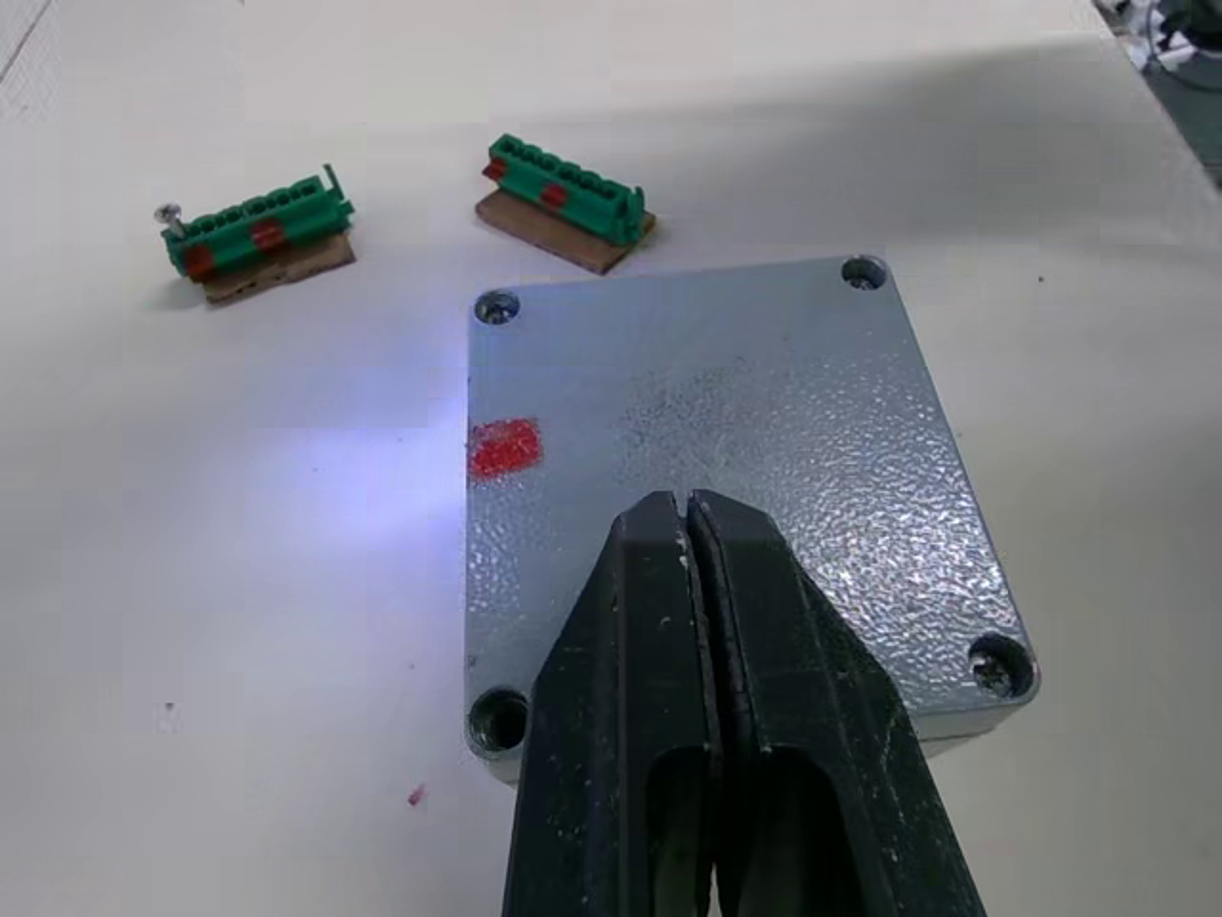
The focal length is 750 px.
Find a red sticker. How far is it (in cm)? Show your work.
Pixel: (503, 447)
Opposite edges: (468, 455), (541, 440)
Span in the image = √((541 - 468)² + (455 - 440)²) = 75 px
Actual span ≈ 1.1 cm
Distance = focal length × actual span / span in the image = 750 × 1.1 / 75 = 11.0 cm
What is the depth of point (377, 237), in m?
0.20
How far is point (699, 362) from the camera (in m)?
0.12
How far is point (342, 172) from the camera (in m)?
0.22
